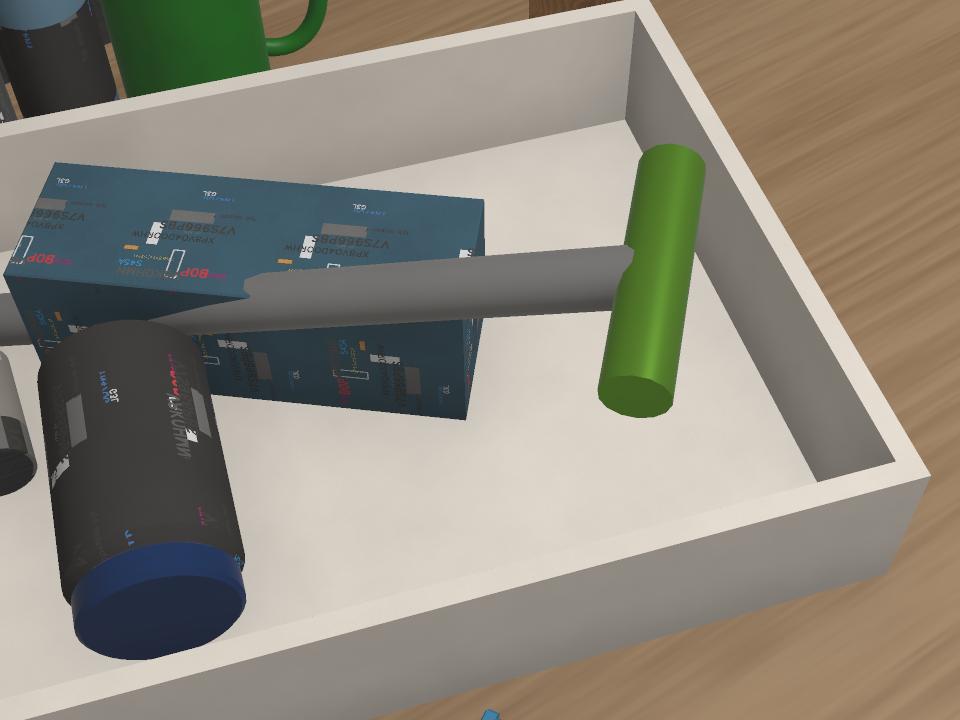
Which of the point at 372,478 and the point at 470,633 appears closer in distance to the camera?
the point at 470,633

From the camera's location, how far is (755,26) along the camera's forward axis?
78.8 centimetres

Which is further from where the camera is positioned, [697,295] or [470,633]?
[697,295]

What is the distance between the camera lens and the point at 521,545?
0.57m

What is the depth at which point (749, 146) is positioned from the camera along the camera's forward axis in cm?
72.7

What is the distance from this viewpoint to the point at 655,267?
496 millimetres

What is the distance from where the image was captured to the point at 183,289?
1.863ft

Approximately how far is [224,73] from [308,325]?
0.655ft

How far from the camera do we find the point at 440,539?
1.895 ft

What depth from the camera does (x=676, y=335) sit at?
0.49 meters

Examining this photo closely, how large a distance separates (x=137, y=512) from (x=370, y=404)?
13.8 cm

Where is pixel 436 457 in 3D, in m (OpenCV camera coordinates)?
(-0.019, 0.043, 0.603)

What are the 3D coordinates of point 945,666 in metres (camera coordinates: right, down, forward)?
(0.185, 0.122, 0.543)

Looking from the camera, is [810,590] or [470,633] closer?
[470,633]

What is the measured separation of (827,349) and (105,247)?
305 millimetres

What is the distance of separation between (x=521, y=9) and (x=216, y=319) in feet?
1.06

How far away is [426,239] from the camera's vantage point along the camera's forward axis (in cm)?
58.4
